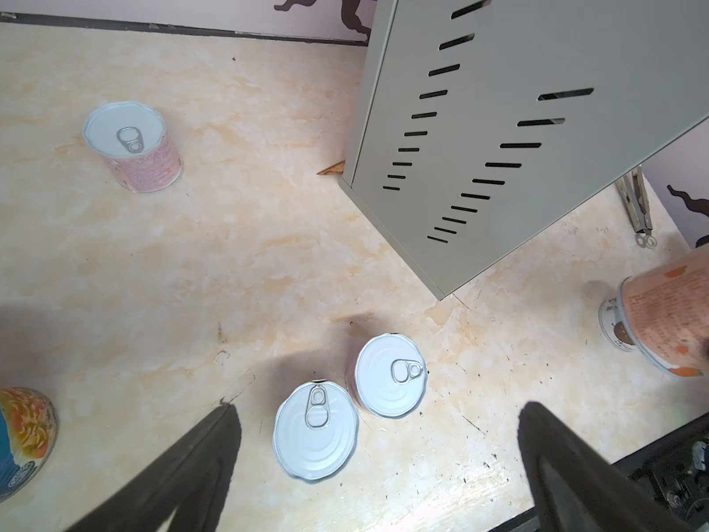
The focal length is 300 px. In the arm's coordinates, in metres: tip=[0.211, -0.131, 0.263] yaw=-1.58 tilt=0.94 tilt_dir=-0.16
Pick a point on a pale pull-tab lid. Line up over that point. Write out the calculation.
Pale pull-tab lid: pixel (316, 416)
Going straight down, the gripper lands at: (328, 415)
Error right in the picture: about -0.010 m
Error up in the picture: about -0.001 m
Picture right, in the arm's axes = (cos(yaw), sin(yaw)) = (cos(-1.58), sin(-1.58)) = (-0.009, -1.000)
Picture up, in the arm's axes = (-sin(yaw), cos(yaw)) = (1.000, -0.009)
Move = error right * picture right + error up * picture up = -0.010 * (-0.009, -1.000) + (-0.001) * (1.000, -0.009) = (-0.001, 0.010) m
New position = tip + move = (0.211, -0.131) + (-0.001, 0.010) = (0.210, -0.121) m
Length of the move = sqrt((-0.001)^2 + 0.010^2) = 0.010 m
Lined up before moving (within 0.02 m)? 0.010 < 0.02, so yes
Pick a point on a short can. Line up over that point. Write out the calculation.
Short can: pixel (124, 131)
Going straight down, the gripper lands at: (328, 415)
Error right in the picture: about -0.235 m
Error up in the picture: about 0.256 m
Picture right, in the arm's axes = (cos(yaw), sin(yaw)) = (cos(-1.58), sin(-1.58)) = (-0.009, -1.000)
Picture up, in the arm's axes = (-sin(yaw), cos(yaw)) = (1.000, -0.009)
Move = error right * picture right + error up * picture up = -0.235 * (-0.009, -1.000) + 0.256 * (1.000, -0.009) = (0.258, 0.233) m
New position = tip + move = (0.211, -0.131) + (0.258, 0.233) = (0.469, 0.102) m
Length of the move = sqrt(0.258^2 + 0.233^2) = 0.348 m
Lined up before moving (within 0.02 m)? 0.348 >= 0.02, so no
